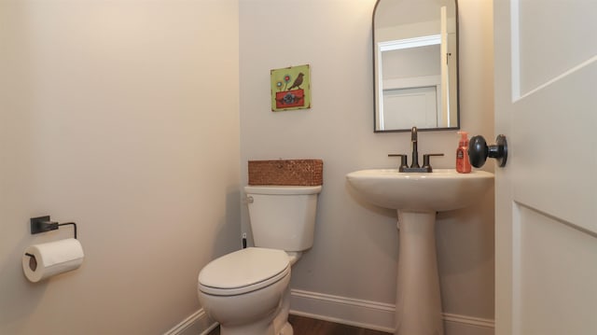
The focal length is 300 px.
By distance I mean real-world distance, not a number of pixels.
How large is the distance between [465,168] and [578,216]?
1065 mm

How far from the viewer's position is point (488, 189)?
1.14 meters

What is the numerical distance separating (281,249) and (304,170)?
0.45 meters

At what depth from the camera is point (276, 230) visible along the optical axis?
162cm

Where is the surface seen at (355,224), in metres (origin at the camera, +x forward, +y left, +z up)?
(1.68, -0.32, -0.32)

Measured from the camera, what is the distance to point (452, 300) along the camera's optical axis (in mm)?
1499

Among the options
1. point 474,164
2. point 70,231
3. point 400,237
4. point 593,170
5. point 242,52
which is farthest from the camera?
point 242,52

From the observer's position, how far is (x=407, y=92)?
1561mm

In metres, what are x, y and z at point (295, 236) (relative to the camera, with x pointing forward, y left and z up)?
(1.60, 0.02, -0.37)

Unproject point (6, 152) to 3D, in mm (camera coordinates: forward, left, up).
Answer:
(856, 828, 42)

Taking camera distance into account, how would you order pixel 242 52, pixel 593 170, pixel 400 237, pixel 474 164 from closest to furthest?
pixel 593 170 → pixel 474 164 → pixel 400 237 → pixel 242 52

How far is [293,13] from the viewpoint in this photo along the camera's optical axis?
179 centimetres

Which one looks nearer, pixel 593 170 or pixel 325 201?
pixel 593 170

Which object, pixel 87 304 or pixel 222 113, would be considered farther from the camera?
pixel 222 113

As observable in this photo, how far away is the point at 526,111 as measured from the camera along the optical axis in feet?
1.56

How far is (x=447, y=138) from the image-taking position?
1485mm

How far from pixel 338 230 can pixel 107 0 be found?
1.48 meters

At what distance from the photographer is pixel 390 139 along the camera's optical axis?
1.59 meters

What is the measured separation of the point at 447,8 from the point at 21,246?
1.94m

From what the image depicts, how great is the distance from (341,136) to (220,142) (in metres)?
0.70

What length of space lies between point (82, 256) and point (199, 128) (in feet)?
2.73

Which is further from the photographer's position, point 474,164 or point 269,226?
point 269,226

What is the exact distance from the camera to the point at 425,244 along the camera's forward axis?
51.9 inches
